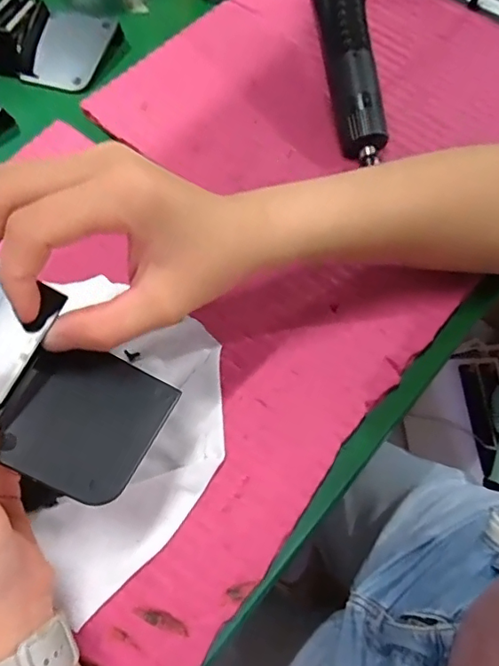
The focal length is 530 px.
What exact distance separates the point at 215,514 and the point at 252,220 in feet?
0.517

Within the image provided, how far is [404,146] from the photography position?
1.409ft

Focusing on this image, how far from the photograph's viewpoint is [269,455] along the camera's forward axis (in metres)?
0.306

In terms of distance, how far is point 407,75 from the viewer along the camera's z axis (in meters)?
0.465

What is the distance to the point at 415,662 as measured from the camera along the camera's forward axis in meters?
0.370

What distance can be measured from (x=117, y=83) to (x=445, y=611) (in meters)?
0.493

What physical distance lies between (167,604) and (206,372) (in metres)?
0.136

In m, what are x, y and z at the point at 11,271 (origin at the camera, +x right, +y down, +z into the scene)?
(-0.094, -0.022, 0.209)

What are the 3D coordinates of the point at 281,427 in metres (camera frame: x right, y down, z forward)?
(0.019, 0.060, 0.315)

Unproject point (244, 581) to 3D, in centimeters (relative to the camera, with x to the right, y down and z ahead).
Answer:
(-0.3, 13.7, 27.1)

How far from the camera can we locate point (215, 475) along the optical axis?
11.64 inches

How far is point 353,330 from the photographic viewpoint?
352 millimetres

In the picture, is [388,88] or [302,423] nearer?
[302,423]

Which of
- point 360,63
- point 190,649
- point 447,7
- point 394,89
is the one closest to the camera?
point 190,649

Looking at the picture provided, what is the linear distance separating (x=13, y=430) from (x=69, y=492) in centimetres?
3.6

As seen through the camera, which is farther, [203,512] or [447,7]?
[447,7]

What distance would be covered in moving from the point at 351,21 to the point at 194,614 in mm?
407

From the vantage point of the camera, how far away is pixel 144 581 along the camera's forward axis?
266mm

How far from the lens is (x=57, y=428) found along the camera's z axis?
0.757 feet

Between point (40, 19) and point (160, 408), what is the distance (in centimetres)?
39.4

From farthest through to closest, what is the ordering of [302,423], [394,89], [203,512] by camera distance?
1. [394,89]
2. [302,423]
3. [203,512]

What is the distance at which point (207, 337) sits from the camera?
0.341 m
